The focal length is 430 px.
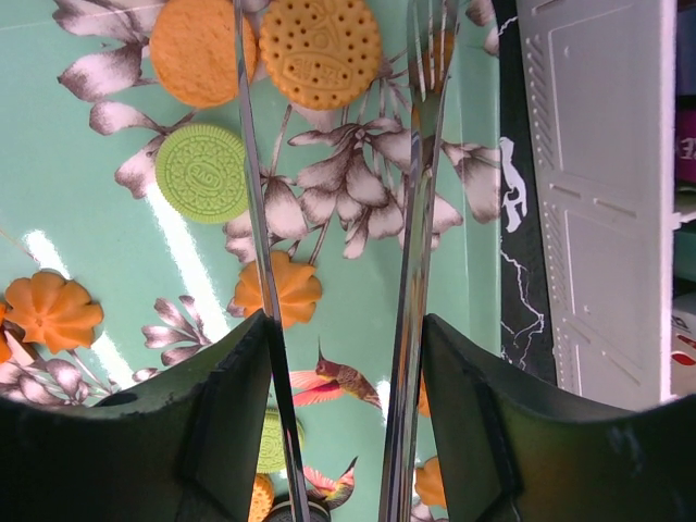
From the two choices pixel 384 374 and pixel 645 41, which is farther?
pixel 384 374

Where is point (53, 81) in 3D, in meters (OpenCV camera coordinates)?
(-0.123, -0.076, 0.174)

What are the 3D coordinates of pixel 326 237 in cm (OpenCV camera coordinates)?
(-1.3, -1.4, 21.1)

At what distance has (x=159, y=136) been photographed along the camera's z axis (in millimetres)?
185

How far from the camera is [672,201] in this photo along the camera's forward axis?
0.470 ft

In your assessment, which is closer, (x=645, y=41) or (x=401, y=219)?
(x=645, y=41)

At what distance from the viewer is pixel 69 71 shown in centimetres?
17.3

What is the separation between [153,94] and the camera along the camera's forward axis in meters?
0.18

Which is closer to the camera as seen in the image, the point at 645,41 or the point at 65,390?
the point at 645,41

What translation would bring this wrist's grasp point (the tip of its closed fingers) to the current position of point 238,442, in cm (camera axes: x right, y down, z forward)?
(-2.5, 2.2, -5.0)

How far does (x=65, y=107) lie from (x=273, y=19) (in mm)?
96

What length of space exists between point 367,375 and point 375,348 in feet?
0.06

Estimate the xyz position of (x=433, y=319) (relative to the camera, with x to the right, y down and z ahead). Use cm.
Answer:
(2.5, 1.7, 13.3)

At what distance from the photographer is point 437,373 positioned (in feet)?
0.39

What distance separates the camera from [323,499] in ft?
0.93

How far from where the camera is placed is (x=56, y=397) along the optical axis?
234mm

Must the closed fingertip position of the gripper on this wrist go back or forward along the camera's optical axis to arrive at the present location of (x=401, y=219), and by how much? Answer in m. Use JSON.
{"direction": "forward", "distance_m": 0.061}

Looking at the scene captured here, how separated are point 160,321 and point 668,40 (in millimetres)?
236

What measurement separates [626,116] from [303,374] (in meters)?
0.19

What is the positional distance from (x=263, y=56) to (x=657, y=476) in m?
0.18

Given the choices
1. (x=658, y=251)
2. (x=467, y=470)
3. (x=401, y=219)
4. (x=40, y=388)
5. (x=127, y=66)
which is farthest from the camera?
(x=40, y=388)

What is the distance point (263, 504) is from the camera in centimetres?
26.6

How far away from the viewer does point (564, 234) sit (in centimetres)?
21.4

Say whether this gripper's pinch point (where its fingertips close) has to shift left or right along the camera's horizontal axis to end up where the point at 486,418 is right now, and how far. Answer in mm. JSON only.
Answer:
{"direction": "right", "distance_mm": 26}

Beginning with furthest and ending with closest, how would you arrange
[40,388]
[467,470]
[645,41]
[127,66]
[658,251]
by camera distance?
1. [40,388]
2. [127,66]
3. [658,251]
4. [645,41]
5. [467,470]

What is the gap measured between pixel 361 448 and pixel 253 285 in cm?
13.2

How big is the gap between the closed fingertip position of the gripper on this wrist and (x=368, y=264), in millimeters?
73
